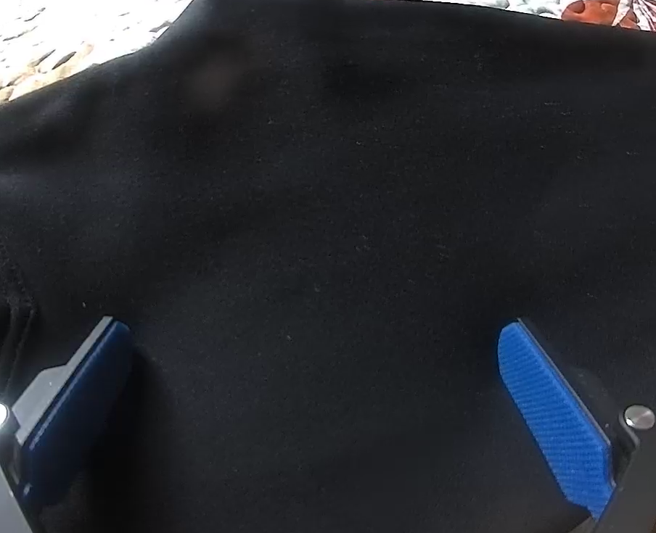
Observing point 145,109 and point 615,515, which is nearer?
point 615,515

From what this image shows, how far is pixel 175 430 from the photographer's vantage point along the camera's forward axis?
0.097 metres

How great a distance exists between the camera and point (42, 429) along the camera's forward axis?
65 millimetres

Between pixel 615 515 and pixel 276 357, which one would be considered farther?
pixel 276 357

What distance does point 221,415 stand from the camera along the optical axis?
0.099 metres

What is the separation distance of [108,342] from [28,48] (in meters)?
0.222

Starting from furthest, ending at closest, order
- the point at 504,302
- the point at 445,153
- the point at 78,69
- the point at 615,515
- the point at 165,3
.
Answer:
the point at 165,3, the point at 78,69, the point at 445,153, the point at 504,302, the point at 615,515

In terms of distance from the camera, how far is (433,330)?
11.1 centimetres

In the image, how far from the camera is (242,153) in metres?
0.136

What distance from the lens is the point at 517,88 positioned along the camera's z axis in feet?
0.513

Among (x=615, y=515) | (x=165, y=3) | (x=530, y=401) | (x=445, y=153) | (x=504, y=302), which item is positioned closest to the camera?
(x=615, y=515)

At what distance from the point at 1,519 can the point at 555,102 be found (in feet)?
0.667

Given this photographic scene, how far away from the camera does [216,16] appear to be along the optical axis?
0.152 m

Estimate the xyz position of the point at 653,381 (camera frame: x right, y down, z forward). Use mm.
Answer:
(92, 36, 100)

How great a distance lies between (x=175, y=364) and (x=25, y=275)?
0.053m

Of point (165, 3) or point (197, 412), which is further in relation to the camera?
point (165, 3)

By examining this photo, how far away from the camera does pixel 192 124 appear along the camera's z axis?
139mm

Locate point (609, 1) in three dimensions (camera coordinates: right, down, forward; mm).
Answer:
(200, -174, 223)

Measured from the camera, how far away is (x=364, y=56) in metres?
0.155

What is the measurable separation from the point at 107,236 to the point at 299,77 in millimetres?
86

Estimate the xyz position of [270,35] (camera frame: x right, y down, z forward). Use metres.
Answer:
(-0.022, -0.087, 0.152)

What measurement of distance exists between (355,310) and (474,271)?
0.116ft

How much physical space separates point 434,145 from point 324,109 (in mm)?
39
